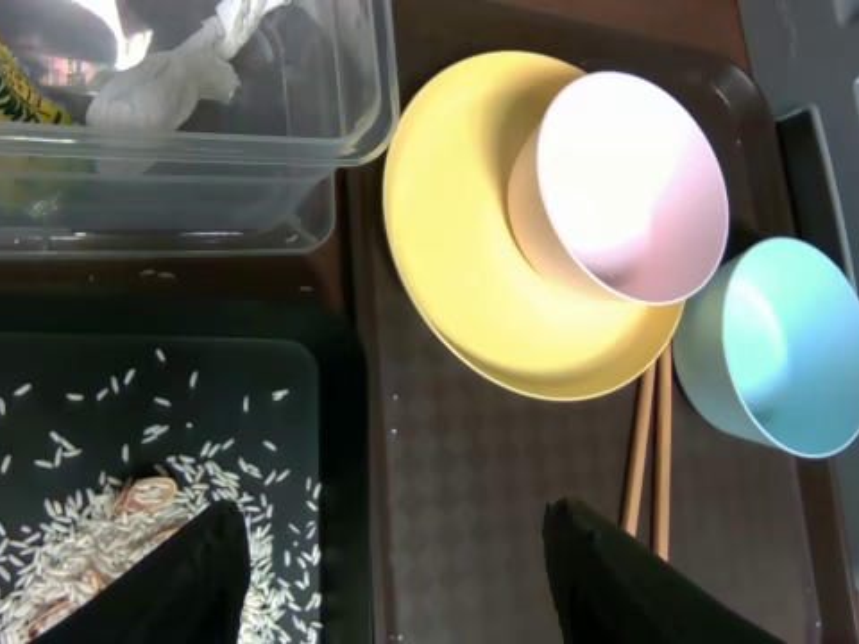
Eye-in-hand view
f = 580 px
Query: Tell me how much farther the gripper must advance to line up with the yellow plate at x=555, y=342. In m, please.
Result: About 0.204 m
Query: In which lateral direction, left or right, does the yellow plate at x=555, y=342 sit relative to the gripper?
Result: Right
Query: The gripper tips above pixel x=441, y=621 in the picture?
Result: Yes
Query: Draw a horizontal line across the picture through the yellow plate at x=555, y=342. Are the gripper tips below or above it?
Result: Below
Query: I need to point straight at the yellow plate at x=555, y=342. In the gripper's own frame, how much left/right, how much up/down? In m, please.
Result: Right by 0.088 m, then down by 0.074 m
